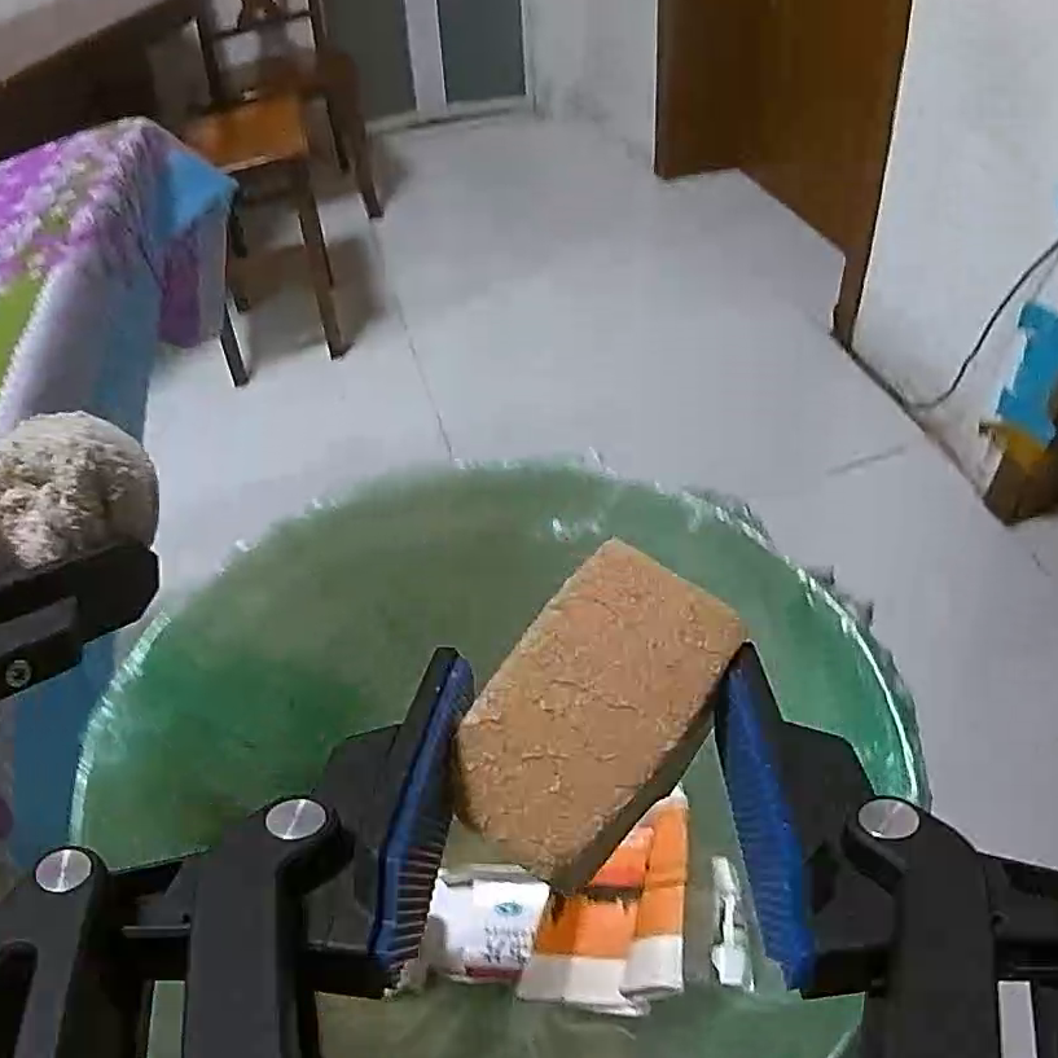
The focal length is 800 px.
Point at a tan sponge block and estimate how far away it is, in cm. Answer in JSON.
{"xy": [583, 729], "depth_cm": 11.0}
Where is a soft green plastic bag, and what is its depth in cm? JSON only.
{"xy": [447, 561], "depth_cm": 28.3}
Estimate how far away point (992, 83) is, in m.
0.95
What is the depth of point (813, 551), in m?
1.21
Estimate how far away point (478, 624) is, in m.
0.29
